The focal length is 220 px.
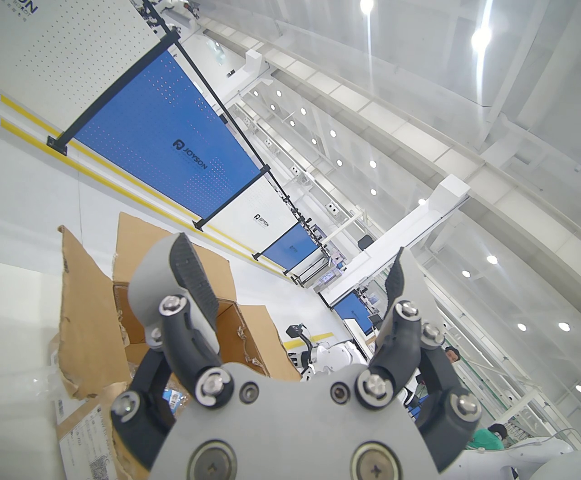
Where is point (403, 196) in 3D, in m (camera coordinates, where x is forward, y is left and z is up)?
(8.950, -4.437, 1.826)

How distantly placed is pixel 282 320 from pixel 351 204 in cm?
828.7

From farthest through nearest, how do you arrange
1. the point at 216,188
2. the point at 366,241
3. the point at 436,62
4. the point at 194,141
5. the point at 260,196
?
the point at 366,241 > the point at 436,62 > the point at 260,196 > the point at 216,188 > the point at 194,141

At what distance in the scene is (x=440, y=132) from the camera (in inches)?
275.34

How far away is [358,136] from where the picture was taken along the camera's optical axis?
9221 mm

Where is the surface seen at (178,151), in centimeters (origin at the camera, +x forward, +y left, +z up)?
(198.4, 110.2, 82.9)

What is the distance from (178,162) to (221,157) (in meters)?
0.424

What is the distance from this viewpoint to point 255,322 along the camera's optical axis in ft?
1.867

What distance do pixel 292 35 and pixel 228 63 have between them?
12.204ft

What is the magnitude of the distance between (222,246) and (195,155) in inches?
52.57

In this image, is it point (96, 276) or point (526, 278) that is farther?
point (526, 278)

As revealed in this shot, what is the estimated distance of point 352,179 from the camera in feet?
35.292

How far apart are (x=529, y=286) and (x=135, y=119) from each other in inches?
408.26

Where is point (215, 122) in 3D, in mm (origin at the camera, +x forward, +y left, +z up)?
(1976, 753, 1089)

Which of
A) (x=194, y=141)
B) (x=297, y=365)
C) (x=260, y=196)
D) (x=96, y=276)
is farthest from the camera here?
(x=260, y=196)

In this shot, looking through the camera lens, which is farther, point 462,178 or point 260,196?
point 462,178

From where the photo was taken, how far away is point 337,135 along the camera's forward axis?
10.129 meters

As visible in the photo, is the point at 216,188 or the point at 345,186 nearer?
the point at 216,188

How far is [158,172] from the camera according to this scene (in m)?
2.026

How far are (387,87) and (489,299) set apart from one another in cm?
907.5

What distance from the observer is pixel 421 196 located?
27.018ft

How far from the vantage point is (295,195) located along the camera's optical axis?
34.883 feet

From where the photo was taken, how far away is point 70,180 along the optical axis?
1.383 m
